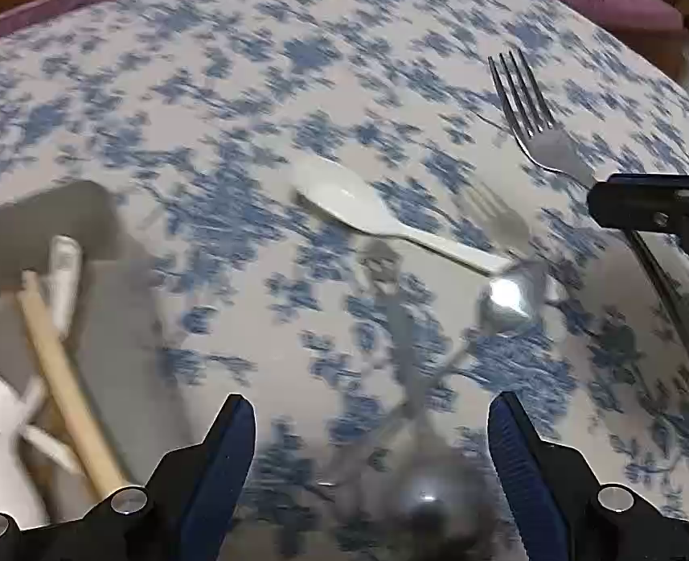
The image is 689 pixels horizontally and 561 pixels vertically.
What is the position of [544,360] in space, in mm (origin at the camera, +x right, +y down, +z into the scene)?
(93, 37, 214)

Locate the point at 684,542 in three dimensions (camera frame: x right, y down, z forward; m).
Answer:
(0.054, 0.042, 0.057)

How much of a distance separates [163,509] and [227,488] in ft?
0.065

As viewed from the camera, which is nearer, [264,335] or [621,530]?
[621,530]

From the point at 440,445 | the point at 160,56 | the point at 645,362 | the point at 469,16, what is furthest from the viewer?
the point at 469,16

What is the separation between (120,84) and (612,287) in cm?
39.1

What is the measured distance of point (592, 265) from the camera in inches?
9.84

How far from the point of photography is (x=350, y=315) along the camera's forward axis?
22.8cm

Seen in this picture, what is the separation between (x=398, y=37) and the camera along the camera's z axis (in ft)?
1.351

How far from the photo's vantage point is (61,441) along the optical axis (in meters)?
0.180

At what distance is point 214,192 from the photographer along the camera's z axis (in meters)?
0.277

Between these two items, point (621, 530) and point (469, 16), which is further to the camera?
point (469, 16)

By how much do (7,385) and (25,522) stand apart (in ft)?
0.264

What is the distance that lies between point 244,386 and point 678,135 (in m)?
0.397

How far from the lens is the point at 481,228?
26.5 centimetres

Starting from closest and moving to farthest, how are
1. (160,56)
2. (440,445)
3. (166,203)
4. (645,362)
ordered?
(440,445) → (645,362) → (166,203) → (160,56)

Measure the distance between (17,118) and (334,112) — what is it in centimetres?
27.3

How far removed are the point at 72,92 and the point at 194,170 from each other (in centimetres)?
18.3

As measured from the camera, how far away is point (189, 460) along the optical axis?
88 mm

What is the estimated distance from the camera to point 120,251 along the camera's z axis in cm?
24.6

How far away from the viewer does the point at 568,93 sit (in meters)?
0.365

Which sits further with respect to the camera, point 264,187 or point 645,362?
point 264,187

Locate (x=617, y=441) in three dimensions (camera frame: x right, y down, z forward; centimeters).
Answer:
(12.0, 7.2, 18.8)
